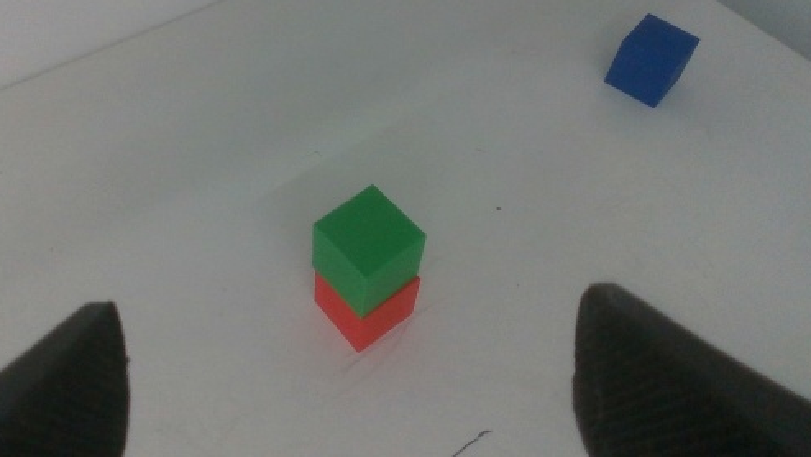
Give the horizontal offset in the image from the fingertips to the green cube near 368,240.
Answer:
Right 0.018 meters.
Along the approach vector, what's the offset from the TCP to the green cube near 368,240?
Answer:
0.300 meters.
